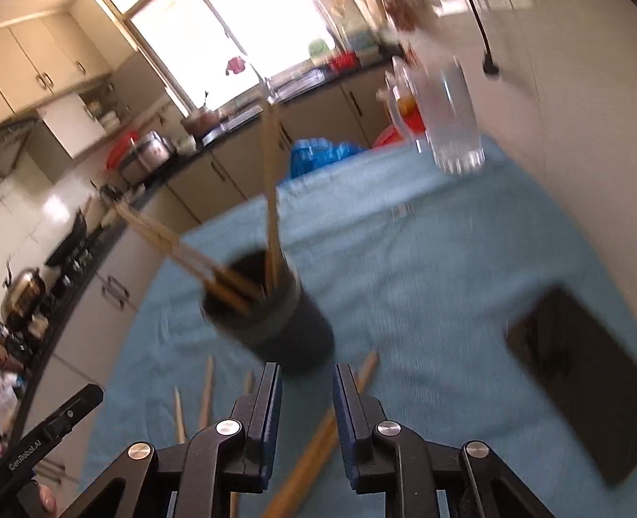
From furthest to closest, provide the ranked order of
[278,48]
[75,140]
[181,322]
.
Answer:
[278,48] > [75,140] > [181,322]

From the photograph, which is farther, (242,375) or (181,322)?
(181,322)

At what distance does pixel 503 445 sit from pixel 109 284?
1.316m

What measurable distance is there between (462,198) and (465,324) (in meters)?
0.181

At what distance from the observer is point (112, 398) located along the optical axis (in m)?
0.350

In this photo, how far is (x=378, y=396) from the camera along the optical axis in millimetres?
210

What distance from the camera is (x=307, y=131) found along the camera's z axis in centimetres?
134.3

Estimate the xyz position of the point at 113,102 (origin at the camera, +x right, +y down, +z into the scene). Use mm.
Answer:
(-1477, -1234, 1557)

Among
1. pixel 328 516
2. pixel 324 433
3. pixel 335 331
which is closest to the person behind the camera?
pixel 328 516

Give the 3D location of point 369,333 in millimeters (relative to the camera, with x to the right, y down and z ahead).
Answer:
(47, 67, 259)

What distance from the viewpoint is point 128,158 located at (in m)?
1.359

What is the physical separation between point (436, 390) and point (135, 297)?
4.229ft

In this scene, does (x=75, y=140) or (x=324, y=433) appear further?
(x=75, y=140)

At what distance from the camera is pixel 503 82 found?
43.2 centimetres

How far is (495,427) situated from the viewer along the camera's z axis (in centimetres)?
15.0

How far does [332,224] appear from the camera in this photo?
0.407m

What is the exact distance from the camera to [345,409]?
8.1 centimetres

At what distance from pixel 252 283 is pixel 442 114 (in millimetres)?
324

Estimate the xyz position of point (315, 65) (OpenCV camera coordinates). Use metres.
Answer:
(-0.005, -1.240, 1.576)

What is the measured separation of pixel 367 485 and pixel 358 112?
1.443 meters

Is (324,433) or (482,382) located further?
(324,433)

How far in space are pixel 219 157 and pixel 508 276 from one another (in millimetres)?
1495

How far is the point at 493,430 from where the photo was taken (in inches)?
5.89
